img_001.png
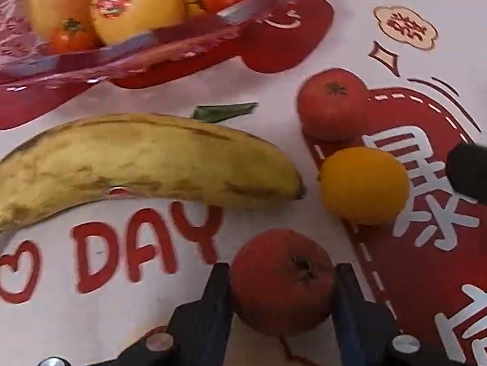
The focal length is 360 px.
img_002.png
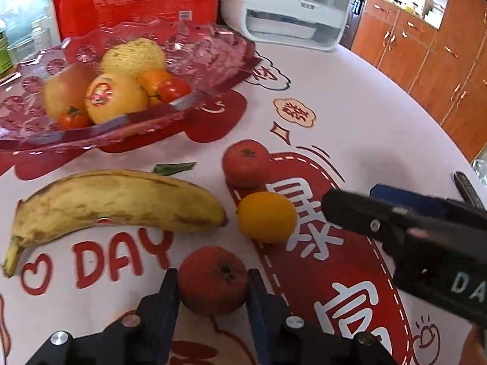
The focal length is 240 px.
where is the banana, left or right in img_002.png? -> Left.
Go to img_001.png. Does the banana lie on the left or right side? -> Left.
